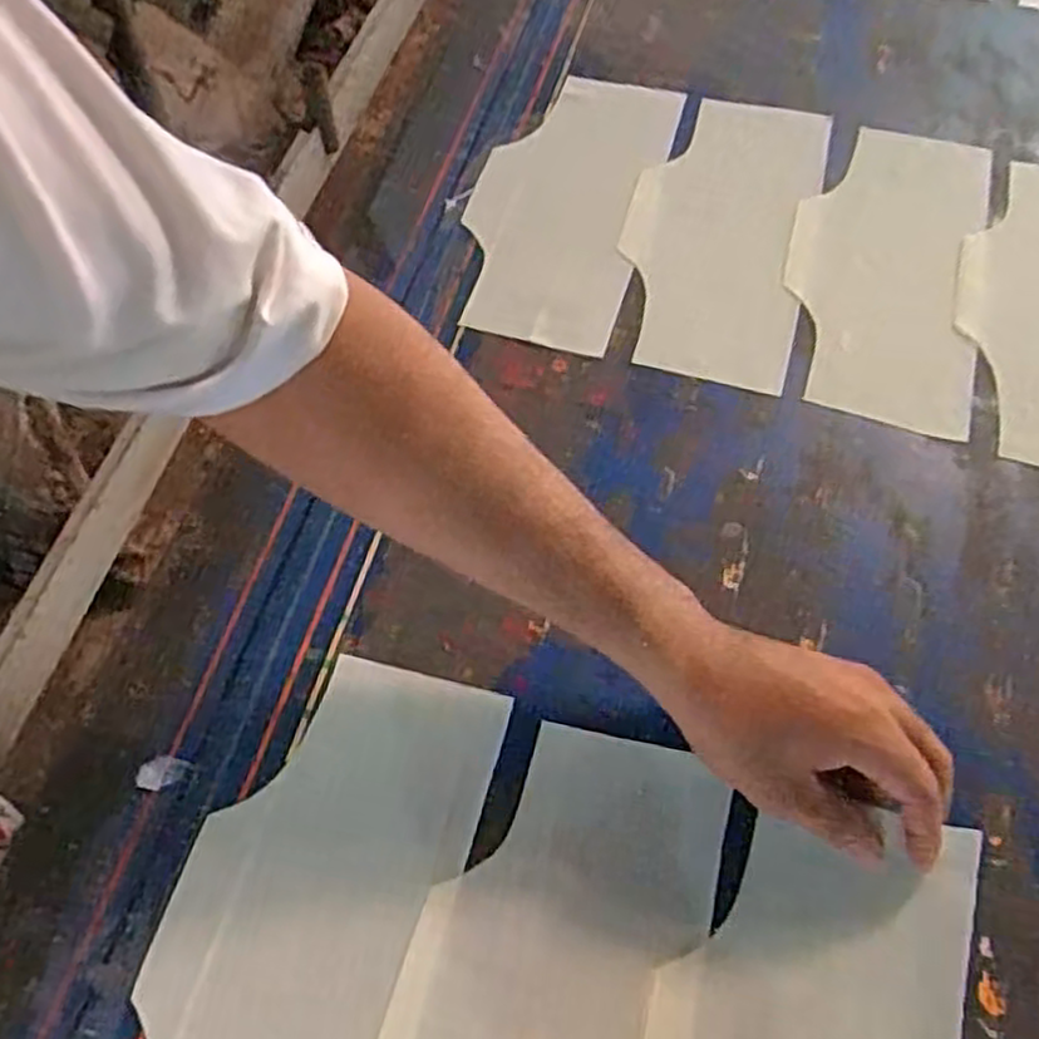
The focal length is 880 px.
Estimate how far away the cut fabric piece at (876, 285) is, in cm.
63.0
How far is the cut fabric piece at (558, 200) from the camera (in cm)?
67.2
